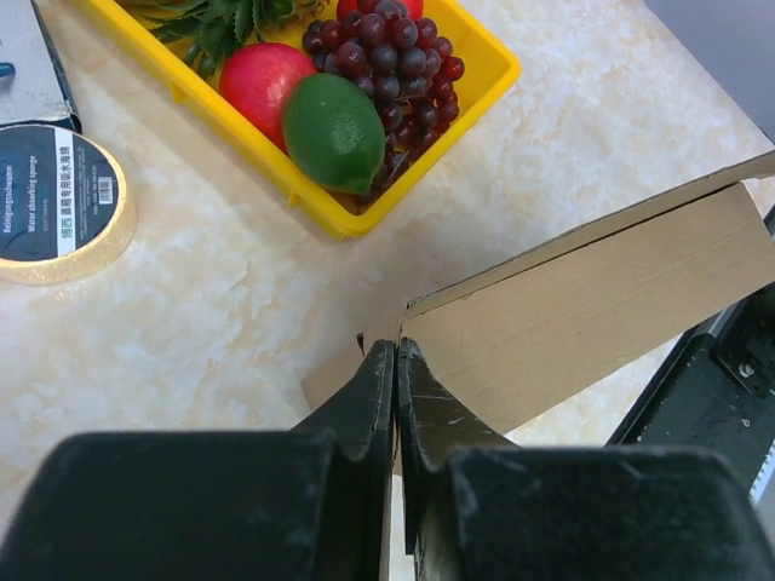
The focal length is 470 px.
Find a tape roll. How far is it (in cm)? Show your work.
Pixel: (68, 212)
Opposite edges: (68, 131), (68, 279)
Size in the image = 279 - 131 = 148 px
Actual size ≈ 10.0 cm
Depth = focal length · actual size / size in the image = 470 · 10.0 / 148 = 31.8 cm
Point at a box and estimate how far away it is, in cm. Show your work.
Pixel: (515, 338)
Opposite edges: (530, 251), (589, 385)
Size in the image = √((589 - 530)² + (385 - 251)²) = 146 px
Actual size ≈ 6.6 cm
Depth = focal length · actual size / size in the image = 470 · 6.6 / 146 = 21.2 cm
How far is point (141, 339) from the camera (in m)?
0.329
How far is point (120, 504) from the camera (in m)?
0.031
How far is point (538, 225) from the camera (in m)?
0.462
